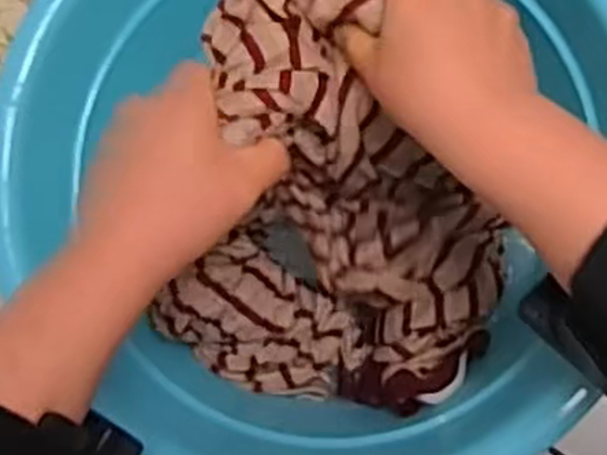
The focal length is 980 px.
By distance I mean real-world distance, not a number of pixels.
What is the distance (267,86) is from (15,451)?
198 mm

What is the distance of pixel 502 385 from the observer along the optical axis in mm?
509

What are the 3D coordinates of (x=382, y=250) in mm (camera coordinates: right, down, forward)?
(44, 13, 548)

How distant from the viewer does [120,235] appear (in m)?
0.397

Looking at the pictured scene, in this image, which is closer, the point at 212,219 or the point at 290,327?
the point at 212,219

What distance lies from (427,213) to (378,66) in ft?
0.384

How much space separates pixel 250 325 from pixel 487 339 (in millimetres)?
138

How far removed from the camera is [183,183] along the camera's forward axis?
41.5 centimetres

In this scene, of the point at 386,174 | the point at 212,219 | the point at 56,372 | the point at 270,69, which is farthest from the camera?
the point at 386,174

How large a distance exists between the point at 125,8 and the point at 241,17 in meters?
0.105

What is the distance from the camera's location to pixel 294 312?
0.549 m

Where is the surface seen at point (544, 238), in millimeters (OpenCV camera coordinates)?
(91, 4, 369)

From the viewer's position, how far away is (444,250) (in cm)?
55.8

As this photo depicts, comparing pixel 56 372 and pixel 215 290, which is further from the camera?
pixel 215 290

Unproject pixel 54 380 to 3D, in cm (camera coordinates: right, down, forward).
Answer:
(-9.3, 5.7, 37.1)

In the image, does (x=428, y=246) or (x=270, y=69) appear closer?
(x=270, y=69)

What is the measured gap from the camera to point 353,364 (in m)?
0.573

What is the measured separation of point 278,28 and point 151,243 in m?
0.134

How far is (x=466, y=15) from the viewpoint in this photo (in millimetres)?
424

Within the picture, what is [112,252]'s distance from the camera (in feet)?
1.297

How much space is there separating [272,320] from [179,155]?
0.145 m

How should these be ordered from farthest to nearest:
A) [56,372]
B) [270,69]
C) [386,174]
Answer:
[386,174], [270,69], [56,372]

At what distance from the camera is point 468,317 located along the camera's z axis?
557mm
